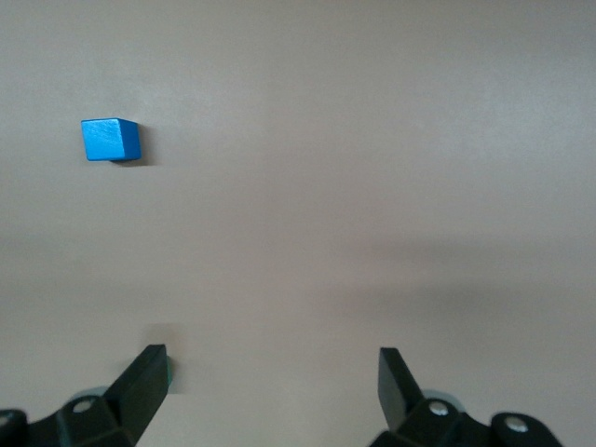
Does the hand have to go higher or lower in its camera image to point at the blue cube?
Up.
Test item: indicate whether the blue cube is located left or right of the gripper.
Left.
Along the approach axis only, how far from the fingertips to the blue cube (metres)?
0.301 meters.
